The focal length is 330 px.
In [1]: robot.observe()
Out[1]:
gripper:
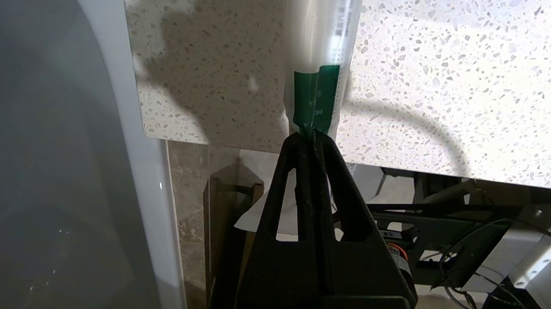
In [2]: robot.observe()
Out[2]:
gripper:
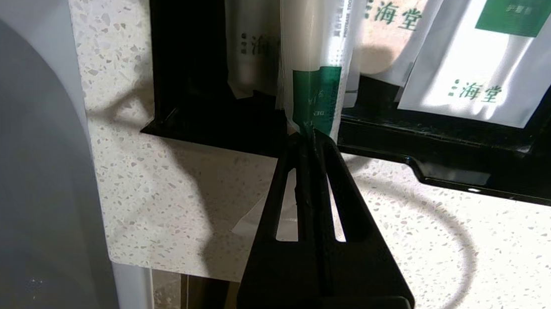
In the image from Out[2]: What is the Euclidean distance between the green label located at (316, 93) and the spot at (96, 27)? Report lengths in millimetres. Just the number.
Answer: 128
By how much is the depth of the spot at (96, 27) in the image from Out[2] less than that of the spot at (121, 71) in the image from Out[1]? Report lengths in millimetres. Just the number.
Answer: 308
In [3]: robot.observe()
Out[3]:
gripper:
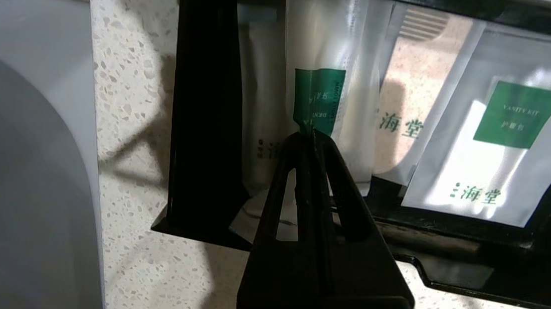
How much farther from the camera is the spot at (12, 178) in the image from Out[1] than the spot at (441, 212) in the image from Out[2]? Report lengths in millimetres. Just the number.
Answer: 942
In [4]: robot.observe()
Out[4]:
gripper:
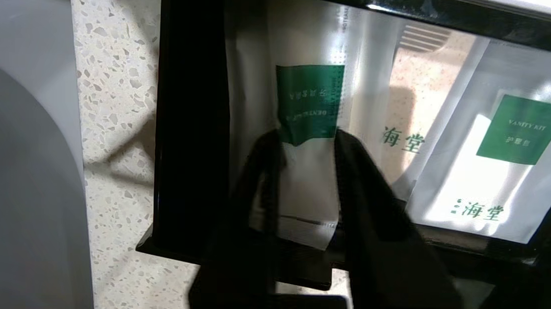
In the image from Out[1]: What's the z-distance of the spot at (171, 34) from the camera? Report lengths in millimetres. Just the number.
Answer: 225
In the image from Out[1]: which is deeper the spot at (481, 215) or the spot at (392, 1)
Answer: spot at (481, 215)
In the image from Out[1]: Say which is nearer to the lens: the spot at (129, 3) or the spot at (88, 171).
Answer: spot at (129, 3)
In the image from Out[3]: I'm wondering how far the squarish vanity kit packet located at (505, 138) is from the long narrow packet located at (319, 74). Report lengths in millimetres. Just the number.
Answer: 97
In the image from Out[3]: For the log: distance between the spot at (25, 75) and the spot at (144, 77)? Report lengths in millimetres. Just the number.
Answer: 360
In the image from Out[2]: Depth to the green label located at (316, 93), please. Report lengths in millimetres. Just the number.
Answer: 130
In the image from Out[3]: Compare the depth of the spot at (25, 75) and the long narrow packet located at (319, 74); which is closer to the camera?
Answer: long narrow packet located at (319, 74)
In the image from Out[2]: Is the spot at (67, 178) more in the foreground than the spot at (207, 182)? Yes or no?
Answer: no
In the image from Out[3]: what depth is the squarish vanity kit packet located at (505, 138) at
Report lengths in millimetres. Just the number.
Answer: 149
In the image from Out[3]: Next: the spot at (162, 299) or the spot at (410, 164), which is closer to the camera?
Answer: spot at (410, 164)
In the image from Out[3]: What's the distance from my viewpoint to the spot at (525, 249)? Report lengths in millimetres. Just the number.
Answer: 180
